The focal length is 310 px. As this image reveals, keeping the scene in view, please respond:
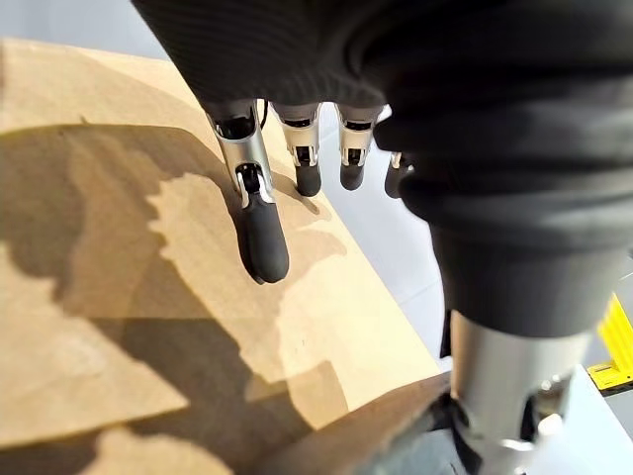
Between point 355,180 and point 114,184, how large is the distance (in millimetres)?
124

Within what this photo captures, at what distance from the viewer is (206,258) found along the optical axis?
12.3cm

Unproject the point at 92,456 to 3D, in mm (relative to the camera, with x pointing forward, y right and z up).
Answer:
(71, -53, -47)

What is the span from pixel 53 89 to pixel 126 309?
0.09m

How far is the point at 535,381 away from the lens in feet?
0.20

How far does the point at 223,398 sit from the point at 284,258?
5.9 centimetres

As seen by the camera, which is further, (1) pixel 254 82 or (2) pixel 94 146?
(2) pixel 94 146

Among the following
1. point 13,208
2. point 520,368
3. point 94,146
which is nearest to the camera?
point 520,368

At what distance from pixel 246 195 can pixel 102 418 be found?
0.283ft

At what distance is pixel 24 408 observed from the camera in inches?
2.66

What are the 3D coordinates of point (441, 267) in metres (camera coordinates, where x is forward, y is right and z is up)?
(0.065, 0.025, -0.003)

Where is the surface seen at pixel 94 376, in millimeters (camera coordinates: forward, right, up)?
(80, -59, -31)

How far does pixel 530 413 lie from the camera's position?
0.212 ft

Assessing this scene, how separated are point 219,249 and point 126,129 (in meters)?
0.06

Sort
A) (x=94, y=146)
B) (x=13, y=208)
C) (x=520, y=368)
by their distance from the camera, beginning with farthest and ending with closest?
1. (x=94, y=146)
2. (x=13, y=208)
3. (x=520, y=368)

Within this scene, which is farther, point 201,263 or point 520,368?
point 201,263

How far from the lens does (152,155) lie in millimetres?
131

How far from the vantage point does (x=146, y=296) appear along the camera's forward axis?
0.327 feet

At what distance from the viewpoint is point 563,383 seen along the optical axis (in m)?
0.06

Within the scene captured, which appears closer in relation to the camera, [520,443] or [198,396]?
[520,443]

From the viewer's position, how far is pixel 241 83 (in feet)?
0.27

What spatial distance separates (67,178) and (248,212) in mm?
60

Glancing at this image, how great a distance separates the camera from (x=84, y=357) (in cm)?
8.0
